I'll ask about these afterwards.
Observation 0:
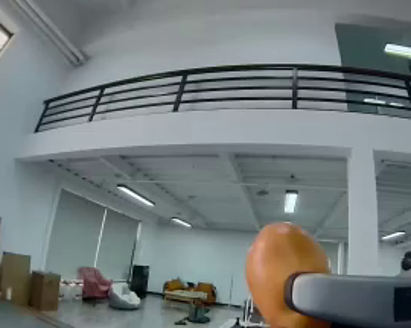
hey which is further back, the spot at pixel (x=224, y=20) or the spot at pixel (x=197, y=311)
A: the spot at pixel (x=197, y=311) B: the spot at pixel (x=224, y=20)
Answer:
A: the spot at pixel (x=197, y=311)
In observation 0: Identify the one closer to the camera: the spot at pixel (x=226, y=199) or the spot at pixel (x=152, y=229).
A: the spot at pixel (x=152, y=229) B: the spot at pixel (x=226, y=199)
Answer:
B: the spot at pixel (x=226, y=199)
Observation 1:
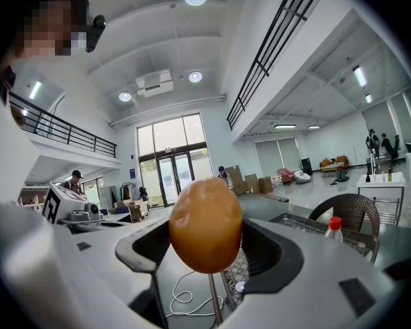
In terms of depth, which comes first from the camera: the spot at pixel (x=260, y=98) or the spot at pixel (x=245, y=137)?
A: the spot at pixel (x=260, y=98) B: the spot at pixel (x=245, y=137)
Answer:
A: the spot at pixel (x=260, y=98)
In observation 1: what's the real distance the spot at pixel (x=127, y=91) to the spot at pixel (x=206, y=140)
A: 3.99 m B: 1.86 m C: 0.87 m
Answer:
A: 3.99 m
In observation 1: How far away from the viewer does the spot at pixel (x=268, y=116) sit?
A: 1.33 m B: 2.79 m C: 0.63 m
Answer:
B: 2.79 m
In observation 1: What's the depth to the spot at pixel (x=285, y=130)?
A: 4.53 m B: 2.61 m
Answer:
A: 4.53 m
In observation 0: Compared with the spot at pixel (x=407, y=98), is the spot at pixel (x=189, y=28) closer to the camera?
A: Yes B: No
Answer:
B: No
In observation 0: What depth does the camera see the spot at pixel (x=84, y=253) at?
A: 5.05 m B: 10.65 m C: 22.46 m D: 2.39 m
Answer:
A: 5.05 m
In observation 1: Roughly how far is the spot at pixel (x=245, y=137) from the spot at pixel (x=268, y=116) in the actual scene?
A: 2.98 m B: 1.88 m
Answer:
B: 1.88 m
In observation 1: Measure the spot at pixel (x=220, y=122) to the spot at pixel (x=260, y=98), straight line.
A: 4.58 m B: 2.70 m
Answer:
B: 2.70 m
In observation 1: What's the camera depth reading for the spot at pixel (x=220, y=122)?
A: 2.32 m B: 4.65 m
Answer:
B: 4.65 m
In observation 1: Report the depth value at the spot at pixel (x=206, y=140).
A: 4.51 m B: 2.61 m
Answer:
A: 4.51 m
